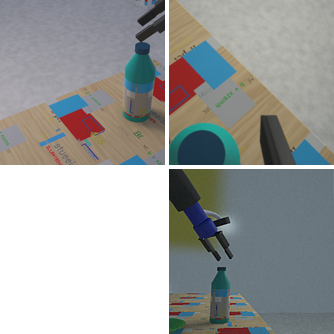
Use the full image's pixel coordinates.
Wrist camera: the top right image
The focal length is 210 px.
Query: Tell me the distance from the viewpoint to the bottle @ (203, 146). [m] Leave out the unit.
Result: 0.132
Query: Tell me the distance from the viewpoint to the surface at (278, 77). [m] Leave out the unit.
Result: 1.398
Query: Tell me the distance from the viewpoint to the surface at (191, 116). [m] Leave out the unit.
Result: 0.317
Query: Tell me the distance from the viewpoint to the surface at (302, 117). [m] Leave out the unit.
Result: 1.317
